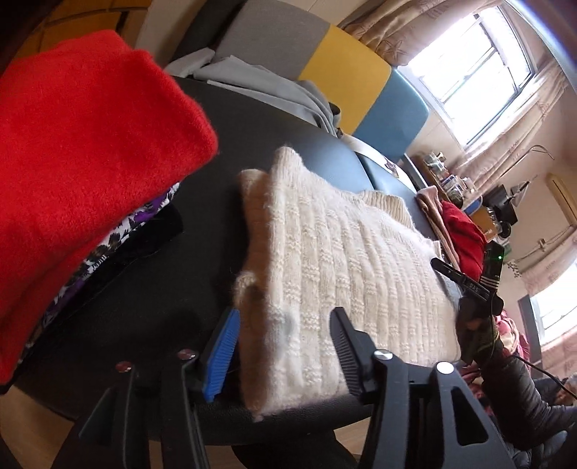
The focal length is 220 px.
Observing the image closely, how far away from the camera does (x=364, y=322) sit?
174 mm

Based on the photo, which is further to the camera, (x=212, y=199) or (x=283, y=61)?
(x=283, y=61)

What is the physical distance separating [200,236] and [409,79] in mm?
1574

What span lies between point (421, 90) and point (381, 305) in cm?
160.2

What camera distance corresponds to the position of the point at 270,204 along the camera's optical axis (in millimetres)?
179

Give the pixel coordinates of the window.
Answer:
[469,69]

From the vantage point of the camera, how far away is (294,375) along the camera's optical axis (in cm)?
12.2

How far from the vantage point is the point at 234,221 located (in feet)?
0.657

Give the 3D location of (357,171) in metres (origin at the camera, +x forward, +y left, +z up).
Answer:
(0.439, -0.159, 0.173)

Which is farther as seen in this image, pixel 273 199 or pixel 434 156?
pixel 434 156

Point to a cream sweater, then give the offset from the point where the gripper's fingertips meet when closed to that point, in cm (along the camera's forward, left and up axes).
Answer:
(346, 260), offset (6.2, -5.6, 2.7)

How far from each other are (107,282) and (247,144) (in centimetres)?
24.7

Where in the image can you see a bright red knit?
[83,162]

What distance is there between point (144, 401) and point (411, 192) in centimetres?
78.6

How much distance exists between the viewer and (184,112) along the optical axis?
9.8 centimetres

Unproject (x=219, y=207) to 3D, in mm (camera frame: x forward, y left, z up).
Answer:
(200, 60, 41)

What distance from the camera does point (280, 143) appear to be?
32.8 centimetres

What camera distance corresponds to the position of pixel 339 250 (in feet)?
0.639

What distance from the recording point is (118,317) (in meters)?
0.111

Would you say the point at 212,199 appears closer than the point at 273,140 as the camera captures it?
Yes
